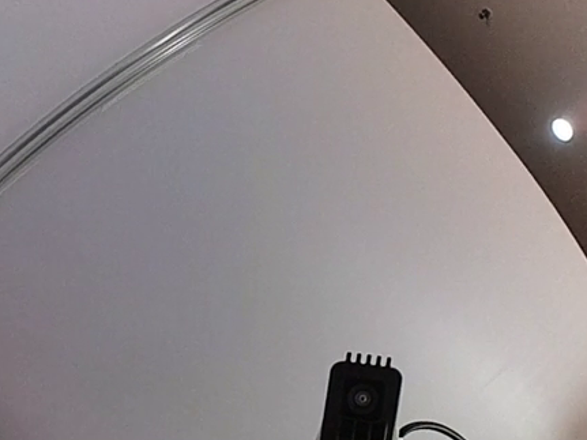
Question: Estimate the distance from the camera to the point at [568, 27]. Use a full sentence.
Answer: The depth at the point at [568, 27] is 139.6cm.

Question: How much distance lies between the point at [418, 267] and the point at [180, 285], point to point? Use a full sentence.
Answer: Between the point at [418, 267] and the point at [180, 285], the distance is 34.5cm.

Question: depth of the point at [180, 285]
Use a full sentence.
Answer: Relative to the camera, the point at [180, 285] sits at a depth of 63.5cm.

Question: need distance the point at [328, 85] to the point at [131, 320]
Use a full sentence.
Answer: The straight-line distance between the point at [328, 85] and the point at [131, 320] is 46.6cm.

